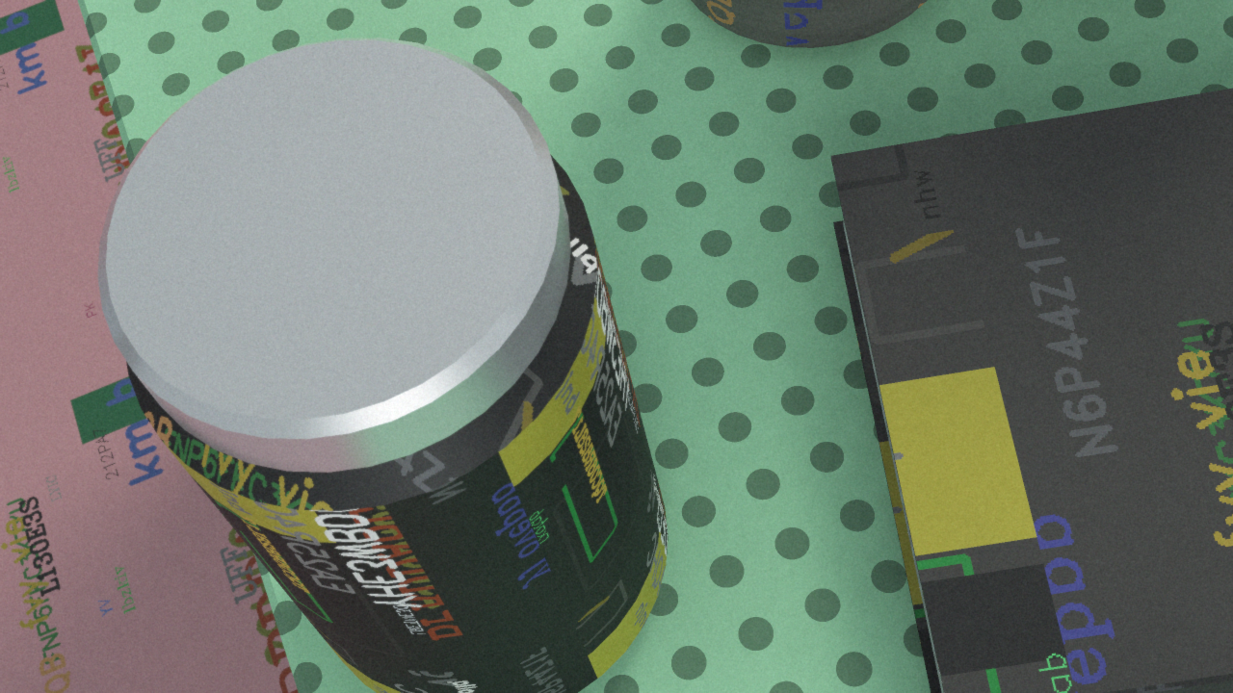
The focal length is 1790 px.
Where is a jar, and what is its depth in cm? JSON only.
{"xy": [393, 365], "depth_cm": 24.5}
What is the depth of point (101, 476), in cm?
124.5
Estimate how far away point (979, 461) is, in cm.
33.9
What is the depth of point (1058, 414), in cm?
34.2
